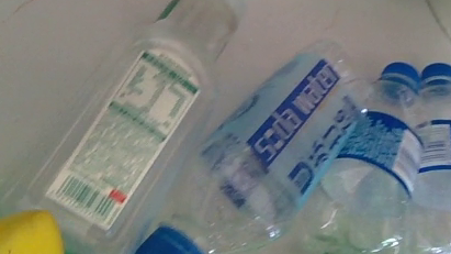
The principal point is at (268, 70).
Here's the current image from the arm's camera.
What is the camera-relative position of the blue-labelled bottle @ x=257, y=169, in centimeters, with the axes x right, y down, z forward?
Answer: (-0.5, 4.6, 20.1)
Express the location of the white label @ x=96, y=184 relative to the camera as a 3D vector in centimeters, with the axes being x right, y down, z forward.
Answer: (-6.3, 4.2, 15.8)
